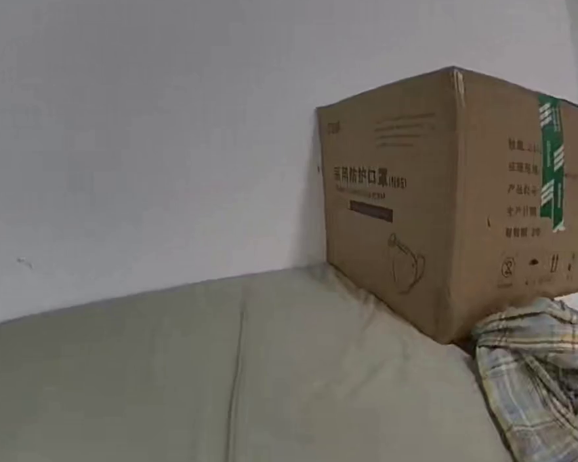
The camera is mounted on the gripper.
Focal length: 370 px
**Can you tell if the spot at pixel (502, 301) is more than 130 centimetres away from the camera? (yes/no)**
no

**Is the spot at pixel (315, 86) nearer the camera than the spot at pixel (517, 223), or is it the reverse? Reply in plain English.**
Looks like the spot at pixel (517, 223).

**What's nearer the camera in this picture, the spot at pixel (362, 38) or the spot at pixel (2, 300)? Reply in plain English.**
I'd say the spot at pixel (2, 300).

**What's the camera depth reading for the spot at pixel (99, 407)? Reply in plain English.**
About 47.2 centimetres.

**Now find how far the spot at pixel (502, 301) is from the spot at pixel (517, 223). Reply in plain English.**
Roughly 15.4 centimetres.

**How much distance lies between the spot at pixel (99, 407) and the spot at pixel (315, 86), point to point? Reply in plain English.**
The distance is about 103.3 centimetres.

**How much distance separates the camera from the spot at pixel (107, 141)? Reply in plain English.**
That's 95.6 centimetres.

